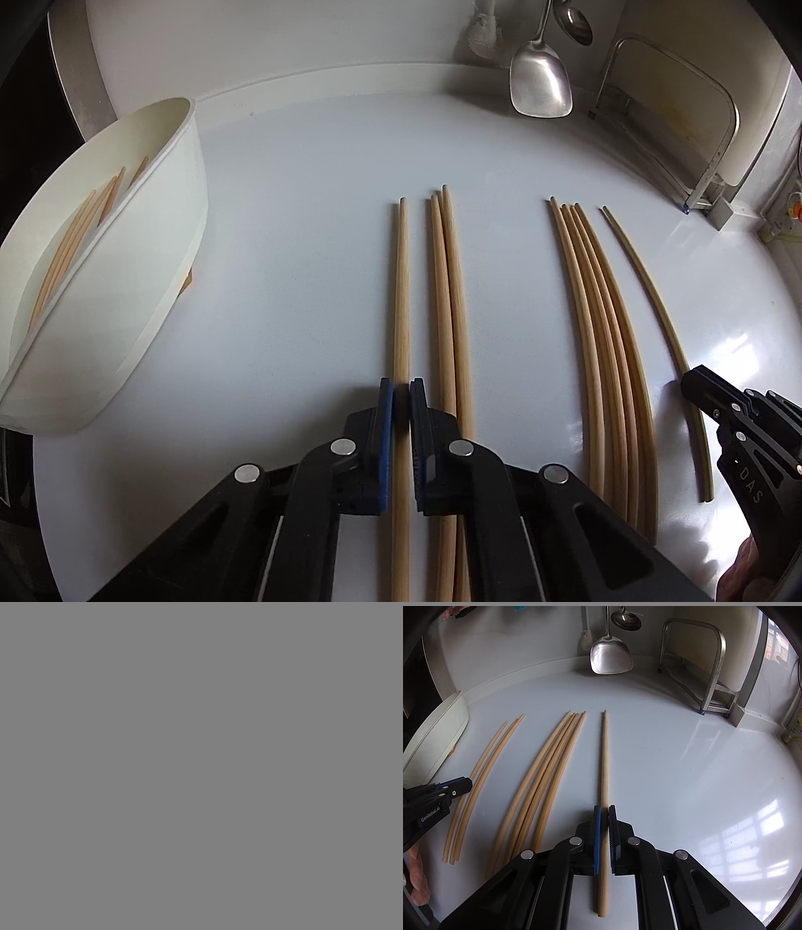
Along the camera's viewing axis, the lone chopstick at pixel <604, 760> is 15.7 centimeters out.
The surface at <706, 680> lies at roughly 23.9 centimeters from the camera.
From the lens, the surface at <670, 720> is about 19.8 centimeters away.
